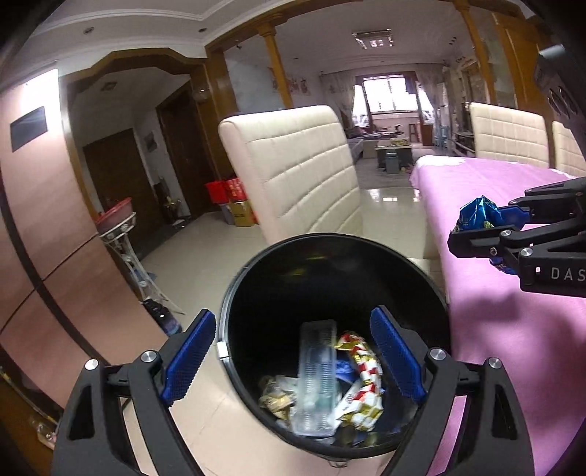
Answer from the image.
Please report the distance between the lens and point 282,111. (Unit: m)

0.41 meters.

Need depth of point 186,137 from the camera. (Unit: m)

2.86 meters.

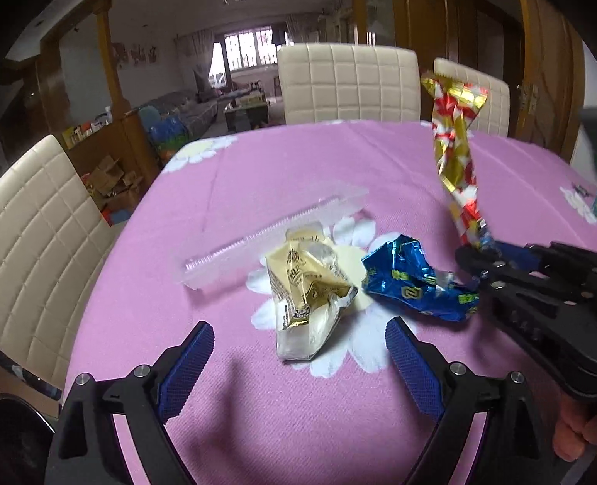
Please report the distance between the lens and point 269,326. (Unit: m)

0.15 meters.

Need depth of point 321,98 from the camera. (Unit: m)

0.53 meters.

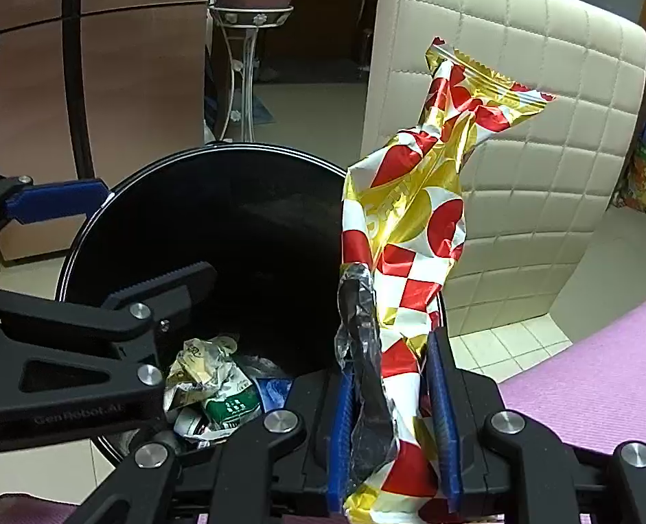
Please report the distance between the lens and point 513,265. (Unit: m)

0.54 meters.

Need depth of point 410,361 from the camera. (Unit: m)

0.10 meters.

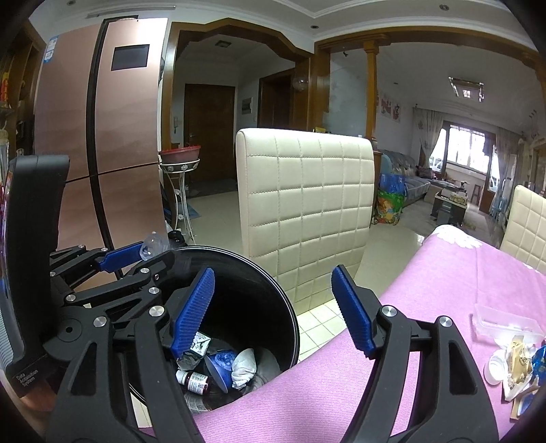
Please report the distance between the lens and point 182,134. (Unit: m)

3.39 meters.

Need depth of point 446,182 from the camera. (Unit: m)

3.59 meters.

